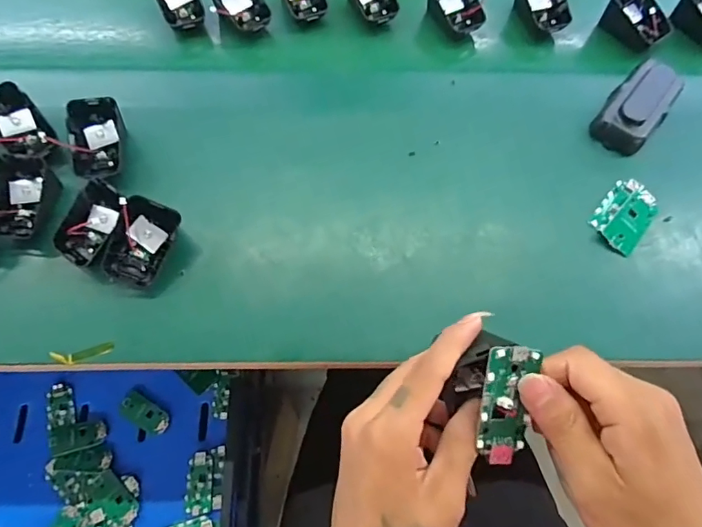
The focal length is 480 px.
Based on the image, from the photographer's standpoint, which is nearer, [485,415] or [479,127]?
[485,415]

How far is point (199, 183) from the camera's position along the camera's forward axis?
0.44 metres

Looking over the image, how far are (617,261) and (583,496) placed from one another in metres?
0.26

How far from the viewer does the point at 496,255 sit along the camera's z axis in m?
0.42

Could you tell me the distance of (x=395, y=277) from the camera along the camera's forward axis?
412 mm

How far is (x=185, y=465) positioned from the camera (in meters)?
0.55

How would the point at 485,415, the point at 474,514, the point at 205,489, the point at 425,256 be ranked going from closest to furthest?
the point at 485,415, the point at 425,256, the point at 474,514, the point at 205,489

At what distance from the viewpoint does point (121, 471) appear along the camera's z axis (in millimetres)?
548

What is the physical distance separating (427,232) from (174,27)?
347 mm

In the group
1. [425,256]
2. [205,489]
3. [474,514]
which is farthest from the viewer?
[205,489]

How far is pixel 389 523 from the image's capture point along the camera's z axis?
0.762 ft

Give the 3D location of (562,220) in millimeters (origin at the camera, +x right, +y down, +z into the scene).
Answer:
(193, -39, 439)

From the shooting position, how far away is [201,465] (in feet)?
1.79

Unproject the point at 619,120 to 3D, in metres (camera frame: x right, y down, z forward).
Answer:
(0.253, -0.135, 0.452)

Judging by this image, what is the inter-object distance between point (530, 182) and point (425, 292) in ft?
0.48

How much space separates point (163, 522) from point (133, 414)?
12.7cm

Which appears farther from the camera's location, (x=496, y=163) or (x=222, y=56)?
(x=222, y=56)

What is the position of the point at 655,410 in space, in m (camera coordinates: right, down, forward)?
(0.145, 0.070, 0.228)

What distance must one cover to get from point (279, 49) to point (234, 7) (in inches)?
2.45

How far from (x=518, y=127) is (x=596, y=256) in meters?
0.14

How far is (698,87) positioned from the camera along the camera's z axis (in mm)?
492

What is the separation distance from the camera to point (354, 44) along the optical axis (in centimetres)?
52.5

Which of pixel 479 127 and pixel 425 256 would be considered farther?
pixel 479 127
